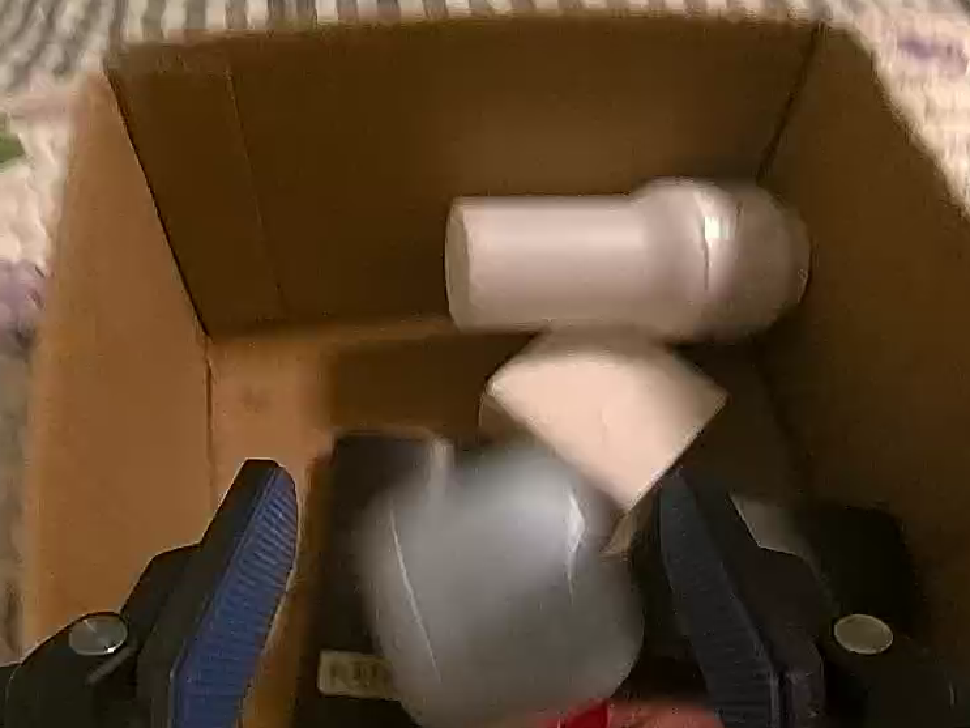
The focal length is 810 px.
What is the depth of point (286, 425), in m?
0.222
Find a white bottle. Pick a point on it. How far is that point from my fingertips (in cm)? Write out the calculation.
Where the fingertips would meet: at (471, 484), depth ≈ 13.1 cm
White bottle: at (675, 262), depth ≈ 19.7 cm
Ahead = object depth - fingertip depth = 19.7 - 13.1 = 6.6 cm
Right of the fingertips ≈ 5.1 cm
Down from the fingertips ≈ -3.8 cm
Distance = √(ahead² + right² + down²) = √(6.6² + 5.1² + (-3.8)²) = 9.2 cm
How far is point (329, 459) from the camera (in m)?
0.216
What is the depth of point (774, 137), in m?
0.212
